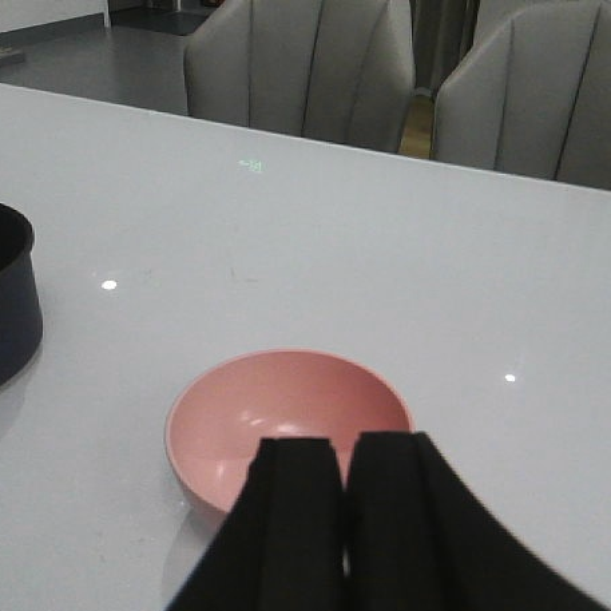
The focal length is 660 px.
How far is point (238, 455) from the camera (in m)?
0.385
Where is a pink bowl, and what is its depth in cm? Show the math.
Location: (274, 393)
Endpoints: (169, 456), (388, 385)
Size in pixels = √((388 - 169)² + (456 - 385)²) = 230 px
Physical size ≈ 13.5 cm
Distance = focal length × physical size / size in pixels = 660 × 13.5 / 230 = 38.7 cm
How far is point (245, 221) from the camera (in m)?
0.704
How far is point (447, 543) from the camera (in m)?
0.084
